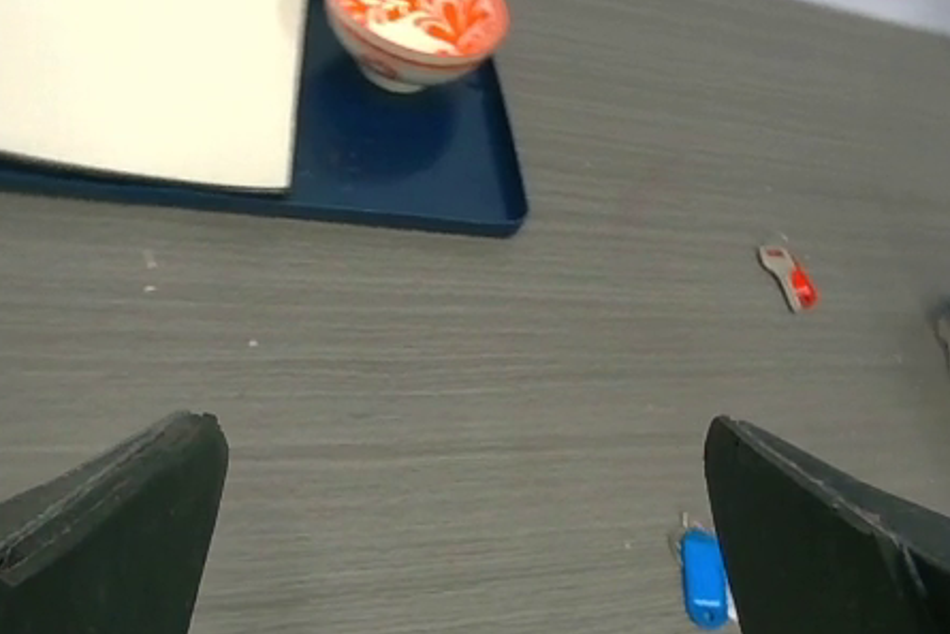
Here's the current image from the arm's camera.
<question>Would the dark blue tray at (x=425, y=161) remain out ahead of the end effector after it moves 740 millimetres forward? Format: JSON</question>
<answer>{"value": false}</answer>
<question>what sideways move puts the gripper in line with the dark blue tray? I need it in mm. Roughly is fine. Format: JSON Count right as positive.</question>
<answer>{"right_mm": -28}</answer>
